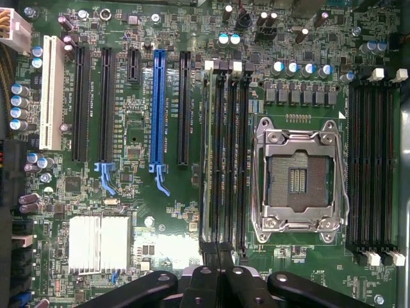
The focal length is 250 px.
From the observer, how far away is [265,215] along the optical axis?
0.20 meters

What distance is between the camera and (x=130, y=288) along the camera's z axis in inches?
3.33

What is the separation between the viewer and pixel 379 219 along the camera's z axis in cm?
21.2

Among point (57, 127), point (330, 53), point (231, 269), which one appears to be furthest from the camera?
point (330, 53)

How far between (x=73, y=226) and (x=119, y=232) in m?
0.04

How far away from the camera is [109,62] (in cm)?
19.9

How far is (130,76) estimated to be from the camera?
0.20 metres

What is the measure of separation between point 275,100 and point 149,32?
11.8 centimetres

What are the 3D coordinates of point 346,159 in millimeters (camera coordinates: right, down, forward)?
(121, 2, 214)

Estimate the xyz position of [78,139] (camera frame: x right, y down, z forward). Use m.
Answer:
(-0.098, -0.014, 0.196)

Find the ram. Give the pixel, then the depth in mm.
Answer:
(206, 154), 206 mm

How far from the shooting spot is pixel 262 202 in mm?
206

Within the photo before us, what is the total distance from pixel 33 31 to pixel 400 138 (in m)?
0.32

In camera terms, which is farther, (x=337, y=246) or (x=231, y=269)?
(x=337, y=246)

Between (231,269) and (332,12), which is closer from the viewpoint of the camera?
(231,269)

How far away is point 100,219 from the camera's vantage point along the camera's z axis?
0.640 feet

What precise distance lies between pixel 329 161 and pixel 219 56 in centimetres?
12.8

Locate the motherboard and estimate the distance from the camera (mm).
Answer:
(161,212), 204 mm

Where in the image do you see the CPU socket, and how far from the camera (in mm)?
[299,180], 208 mm

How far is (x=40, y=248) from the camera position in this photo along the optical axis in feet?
0.65
